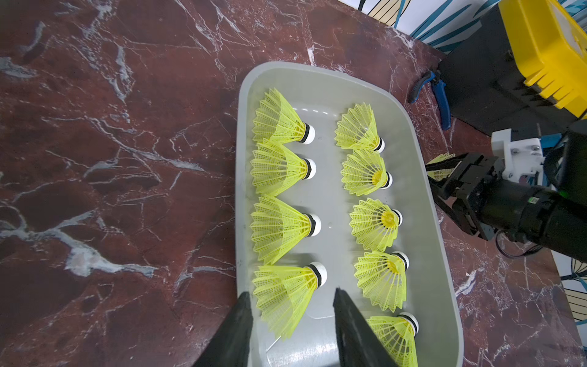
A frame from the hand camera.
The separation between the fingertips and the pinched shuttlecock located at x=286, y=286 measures 9 centimeters.
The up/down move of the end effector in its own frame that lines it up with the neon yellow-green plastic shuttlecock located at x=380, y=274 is 14 centimeters down.
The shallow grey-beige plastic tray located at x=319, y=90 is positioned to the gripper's right.
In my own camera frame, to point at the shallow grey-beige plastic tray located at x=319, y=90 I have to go up.
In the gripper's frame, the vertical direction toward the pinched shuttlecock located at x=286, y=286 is down.
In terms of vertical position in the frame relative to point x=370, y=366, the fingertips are further up.
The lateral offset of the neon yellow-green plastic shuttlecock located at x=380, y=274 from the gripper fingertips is 12 centimeters to the right.
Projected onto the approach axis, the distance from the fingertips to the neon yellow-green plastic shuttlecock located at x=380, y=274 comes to 13 centimeters.
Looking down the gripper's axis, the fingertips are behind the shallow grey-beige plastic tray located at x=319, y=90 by 24 centimeters.
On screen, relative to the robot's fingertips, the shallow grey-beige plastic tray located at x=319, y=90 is higher.
